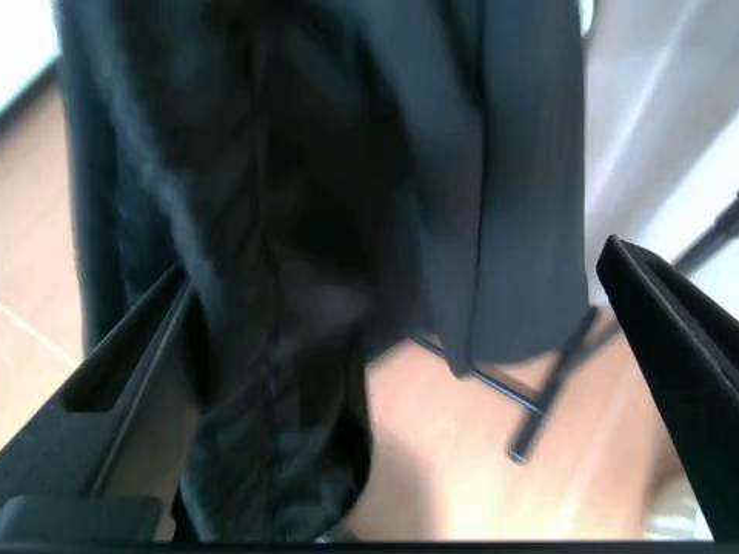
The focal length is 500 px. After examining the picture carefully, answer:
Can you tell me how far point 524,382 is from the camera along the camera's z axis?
1.137m

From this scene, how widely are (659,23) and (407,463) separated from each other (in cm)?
92.1

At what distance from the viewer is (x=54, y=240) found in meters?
1.346

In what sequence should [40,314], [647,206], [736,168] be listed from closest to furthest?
[736,168]
[647,206]
[40,314]

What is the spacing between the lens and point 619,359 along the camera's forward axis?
113.4 cm

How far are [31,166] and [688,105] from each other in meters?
1.615

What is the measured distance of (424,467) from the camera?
109.1 cm

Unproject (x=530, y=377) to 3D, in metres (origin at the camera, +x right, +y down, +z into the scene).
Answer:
(0.371, 0.231, 1.136)

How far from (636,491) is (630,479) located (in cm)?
2.6

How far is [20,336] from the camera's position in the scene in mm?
1237

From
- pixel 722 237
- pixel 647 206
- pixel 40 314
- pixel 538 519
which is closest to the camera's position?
pixel 722 237

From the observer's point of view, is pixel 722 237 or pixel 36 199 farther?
pixel 36 199

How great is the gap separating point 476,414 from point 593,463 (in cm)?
26.5

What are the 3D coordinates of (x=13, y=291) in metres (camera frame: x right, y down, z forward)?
(-0.912, 0.037, 1.287)

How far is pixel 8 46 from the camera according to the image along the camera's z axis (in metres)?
1.447

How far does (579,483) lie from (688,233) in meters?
0.569

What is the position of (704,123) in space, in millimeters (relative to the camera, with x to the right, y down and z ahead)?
(416, -190, 604)

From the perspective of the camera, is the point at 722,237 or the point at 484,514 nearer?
the point at 722,237

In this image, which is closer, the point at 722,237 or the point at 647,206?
the point at 722,237

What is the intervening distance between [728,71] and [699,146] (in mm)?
109

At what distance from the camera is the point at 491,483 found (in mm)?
1064

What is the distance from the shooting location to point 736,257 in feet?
2.600

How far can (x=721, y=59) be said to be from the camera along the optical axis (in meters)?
0.540
